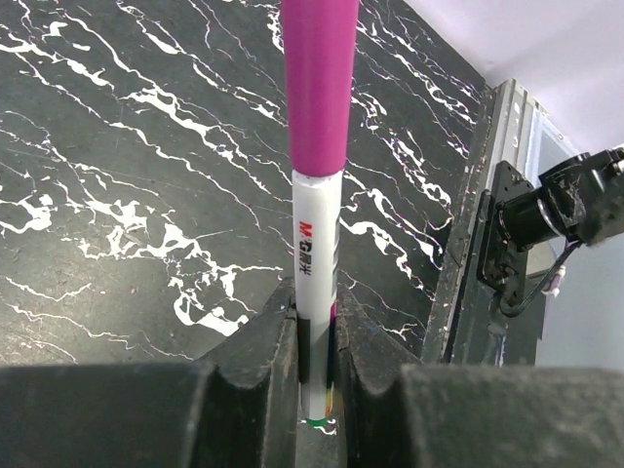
Input: When you look at this photo, can you tell me which of the two, point (226, 24) or point (338, 308), is positioned farther away from the camera that took it?
Output: Point (226, 24).
Input: When you look at this photo, can you tell me which of the two, point (410, 277) or point (186, 357), is positioned farther away from the camera that took it?
Output: Point (410, 277).
Input: When you look at this photo, can you tell me which of the two, point (454, 149) or point (170, 131), is positioned farther away from the camera that took it?
Output: Point (454, 149).
Input: What's the distance from my viewpoint to point (381, 164)? A rough figure will do.
Output: 45 cm.
Input: How far would I have to move to get from point (454, 149) to point (186, 357) in a straight line? A rough figure will do.
Output: 41 cm.
Input: What distance is there between point (170, 131) and point (338, 308)? A rough figure will do.
Output: 27 cm.
